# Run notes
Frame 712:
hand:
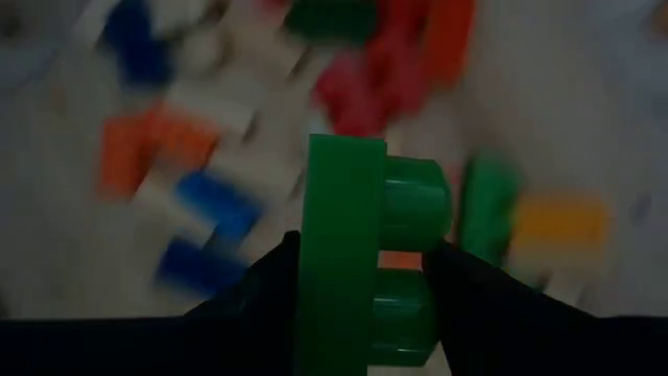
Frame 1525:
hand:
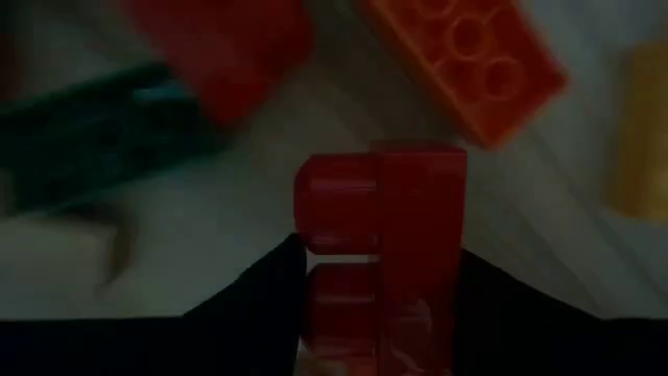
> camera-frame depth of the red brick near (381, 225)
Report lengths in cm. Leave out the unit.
8.0
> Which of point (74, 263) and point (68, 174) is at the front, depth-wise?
point (68, 174)
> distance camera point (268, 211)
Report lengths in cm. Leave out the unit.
13.7
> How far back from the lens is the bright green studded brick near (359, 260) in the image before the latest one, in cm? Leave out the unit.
8.5
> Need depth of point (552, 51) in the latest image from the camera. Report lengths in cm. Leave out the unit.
12.6
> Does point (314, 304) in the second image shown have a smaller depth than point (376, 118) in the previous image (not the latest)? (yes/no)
yes
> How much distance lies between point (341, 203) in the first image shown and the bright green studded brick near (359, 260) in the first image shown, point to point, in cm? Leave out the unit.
1.5
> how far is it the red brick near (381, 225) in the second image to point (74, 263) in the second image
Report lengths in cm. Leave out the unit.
12.7
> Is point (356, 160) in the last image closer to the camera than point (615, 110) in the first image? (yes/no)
yes
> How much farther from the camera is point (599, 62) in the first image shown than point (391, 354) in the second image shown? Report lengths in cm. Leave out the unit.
17.5
